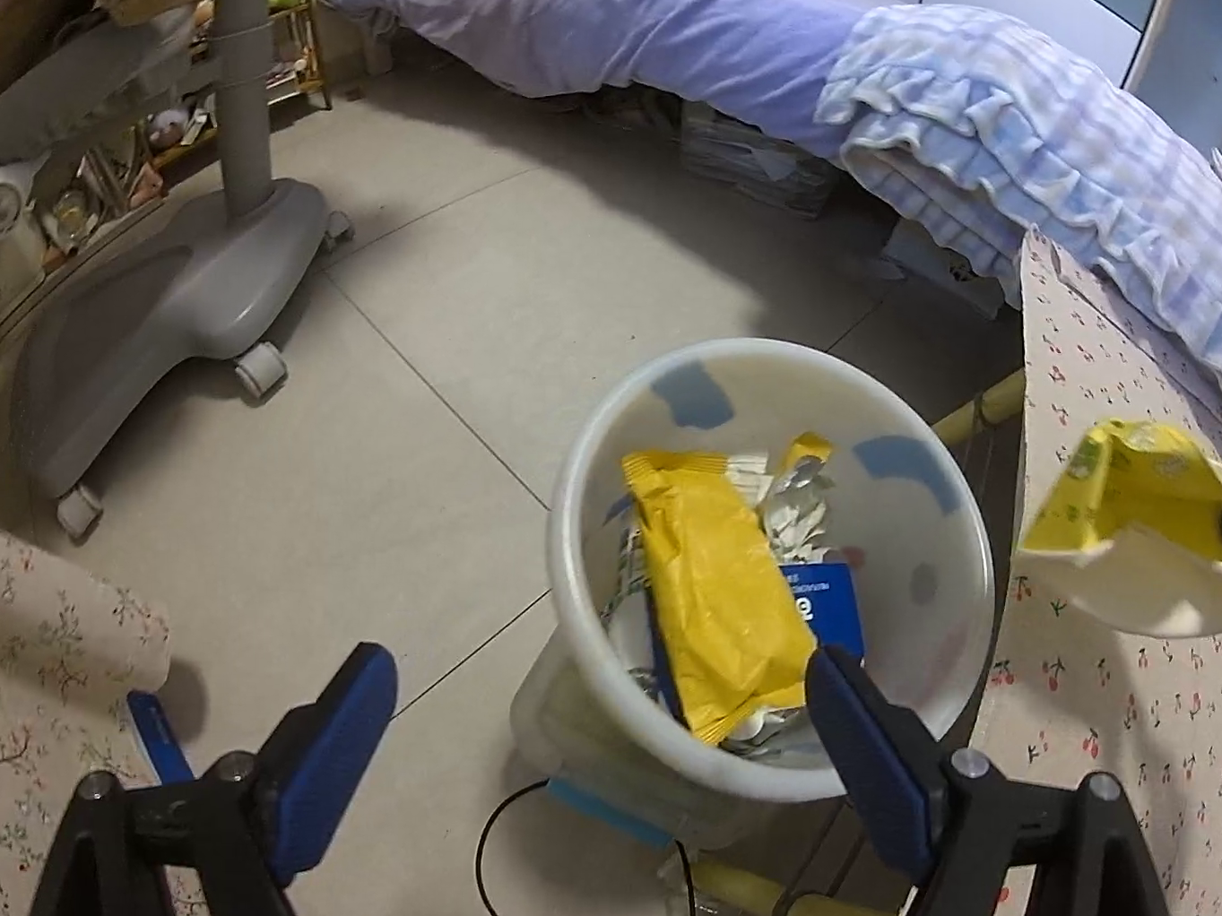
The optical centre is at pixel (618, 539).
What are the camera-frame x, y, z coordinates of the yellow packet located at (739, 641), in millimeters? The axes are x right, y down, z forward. (50, 50, 191)
